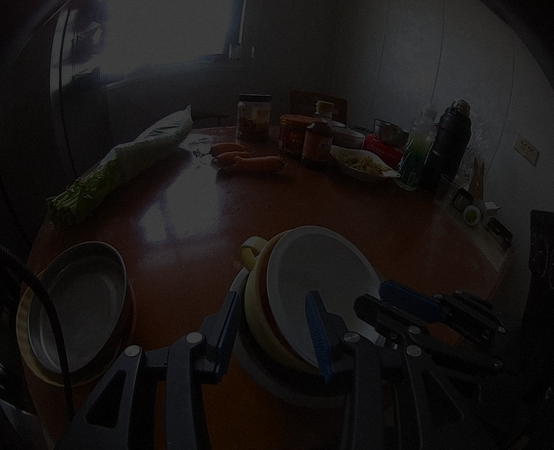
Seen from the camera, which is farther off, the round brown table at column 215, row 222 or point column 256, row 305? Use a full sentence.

Between the round brown table at column 215, row 222 and point column 256, row 305, the object deeper in the scene is the round brown table at column 215, row 222.

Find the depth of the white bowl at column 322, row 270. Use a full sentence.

The distance from the camera to the white bowl at column 322, row 270 is 16.6 cm.

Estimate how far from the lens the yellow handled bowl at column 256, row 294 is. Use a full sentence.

The yellow handled bowl at column 256, row 294 sits 11.6 cm from the camera.

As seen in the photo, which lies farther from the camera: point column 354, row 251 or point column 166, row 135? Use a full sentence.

Comparing point column 354, row 251 with point column 166, row 135, the object at greater depth is point column 166, row 135.

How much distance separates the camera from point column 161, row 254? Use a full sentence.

Relative to the camera, point column 161, row 254 sits at a depth of 22.6 cm.

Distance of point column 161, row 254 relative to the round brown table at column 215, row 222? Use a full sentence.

Between the round brown table at column 215, row 222 and point column 161, row 254, the distance is 8.6 cm.

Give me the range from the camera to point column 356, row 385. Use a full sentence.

Seen from the camera, point column 356, row 385 lies at a depth of 5.3 cm.

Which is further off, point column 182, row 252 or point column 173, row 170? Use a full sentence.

Measured from the camera, the farther of point column 182, row 252 and point column 173, row 170 is point column 173, row 170.

